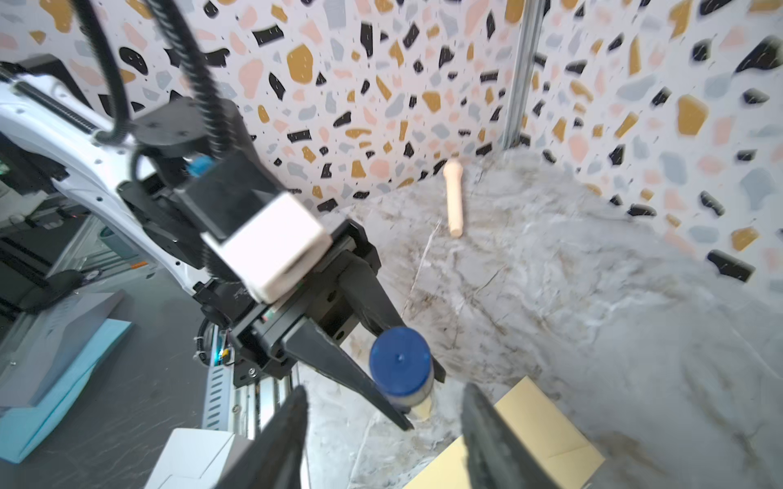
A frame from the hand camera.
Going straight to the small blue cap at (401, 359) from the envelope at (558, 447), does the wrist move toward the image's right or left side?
Left.
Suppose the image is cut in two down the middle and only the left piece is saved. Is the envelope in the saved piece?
No.
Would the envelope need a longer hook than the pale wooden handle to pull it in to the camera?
No.
